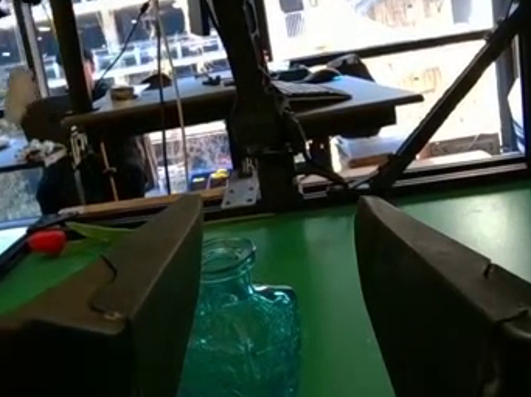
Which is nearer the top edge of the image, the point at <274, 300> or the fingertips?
the fingertips
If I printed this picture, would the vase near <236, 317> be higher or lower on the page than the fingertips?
lower
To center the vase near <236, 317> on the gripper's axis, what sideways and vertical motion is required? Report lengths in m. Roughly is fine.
0.01 m left; 0.14 m down
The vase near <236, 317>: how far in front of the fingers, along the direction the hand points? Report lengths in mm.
approximately 130 mm
